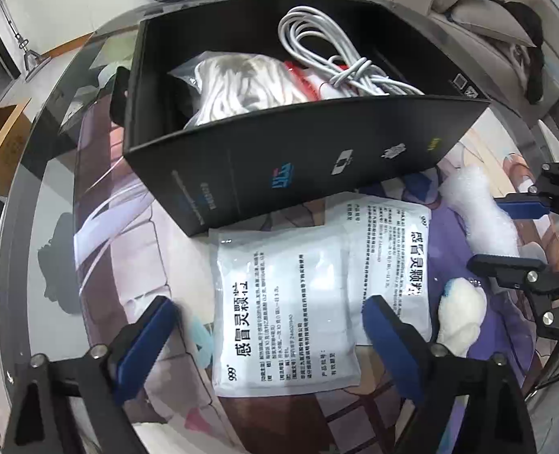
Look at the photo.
depth reading for the sachet @ x=283, y=307:
11.2 centimetres
distance from camera to pixel x=147, y=267:
11.7 centimetres
which farther pixel x=437, y=309 or pixel x=375, y=321:
pixel x=437, y=309
Euclidean the sachet @ x=283, y=307–pixel x=290, y=14:
17.2 centimetres
pixel x=375, y=116 z distance from camera:
8.2 centimetres
depth reading for pixel x=290, y=14:
11.6 centimetres
depth at pixel x=133, y=418:
8.6 centimetres
